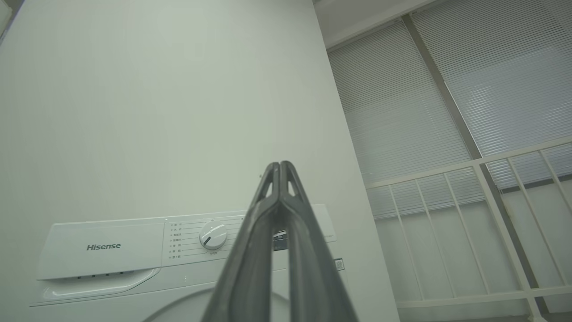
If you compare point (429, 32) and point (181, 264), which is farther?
point (429, 32)

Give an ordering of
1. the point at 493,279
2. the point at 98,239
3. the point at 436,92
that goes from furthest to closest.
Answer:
the point at 436,92 > the point at 493,279 > the point at 98,239

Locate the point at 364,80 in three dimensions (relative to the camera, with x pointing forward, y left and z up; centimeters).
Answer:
(224.1, -82.9, 75.4)

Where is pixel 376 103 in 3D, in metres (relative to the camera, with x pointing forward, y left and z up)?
(2.146, -0.908, 0.499)

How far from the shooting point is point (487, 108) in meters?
1.717

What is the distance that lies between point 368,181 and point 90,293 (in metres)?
1.998

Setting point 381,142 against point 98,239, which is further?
point 381,142

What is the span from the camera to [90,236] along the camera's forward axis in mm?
398

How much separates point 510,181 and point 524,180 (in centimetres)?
8.4

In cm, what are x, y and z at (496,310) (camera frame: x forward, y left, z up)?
(138.5, -145.1, -106.8)

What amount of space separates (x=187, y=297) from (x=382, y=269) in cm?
112.1

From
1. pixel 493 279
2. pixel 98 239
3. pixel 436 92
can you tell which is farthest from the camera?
pixel 436 92

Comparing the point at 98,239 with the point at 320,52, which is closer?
the point at 98,239

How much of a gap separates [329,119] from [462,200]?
121.8cm

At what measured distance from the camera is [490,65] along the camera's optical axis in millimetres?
1751

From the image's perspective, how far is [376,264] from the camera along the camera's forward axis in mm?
1195

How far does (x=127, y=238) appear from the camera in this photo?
417 millimetres

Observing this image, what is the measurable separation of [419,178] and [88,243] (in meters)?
1.982

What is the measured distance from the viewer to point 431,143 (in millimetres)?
1864

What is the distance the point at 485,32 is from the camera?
180.2 cm

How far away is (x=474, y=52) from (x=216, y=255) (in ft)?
8.224

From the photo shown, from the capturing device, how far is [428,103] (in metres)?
1.935

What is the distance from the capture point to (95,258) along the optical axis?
38.3 centimetres
